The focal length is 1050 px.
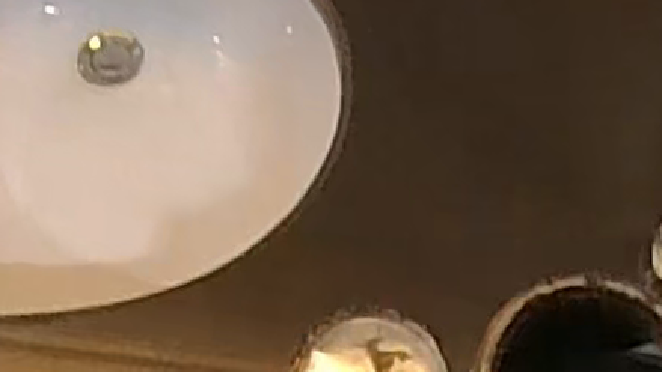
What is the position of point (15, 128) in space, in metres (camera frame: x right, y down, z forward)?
(-0.257, -0.048, 0.880)

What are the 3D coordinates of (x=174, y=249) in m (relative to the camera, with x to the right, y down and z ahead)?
(-0.118, 0.047, 0.810)

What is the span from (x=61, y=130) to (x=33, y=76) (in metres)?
0.053

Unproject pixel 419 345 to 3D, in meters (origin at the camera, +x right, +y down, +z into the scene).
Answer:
(0.052, 0.092, 0.613)

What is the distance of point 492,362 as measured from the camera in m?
0.482

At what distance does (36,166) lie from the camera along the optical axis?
2.860 ft

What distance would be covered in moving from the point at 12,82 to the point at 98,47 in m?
0.076

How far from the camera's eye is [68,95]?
90.5 cm

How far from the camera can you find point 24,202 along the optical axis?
0.856 m

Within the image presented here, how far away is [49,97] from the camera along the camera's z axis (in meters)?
0.900

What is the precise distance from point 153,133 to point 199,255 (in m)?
0.151

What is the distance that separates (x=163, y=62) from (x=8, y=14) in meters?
0.136

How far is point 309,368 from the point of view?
0.608m

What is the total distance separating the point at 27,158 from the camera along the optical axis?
34.34 inches

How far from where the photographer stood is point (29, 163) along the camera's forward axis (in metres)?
0.871

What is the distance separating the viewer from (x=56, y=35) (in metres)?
0.912
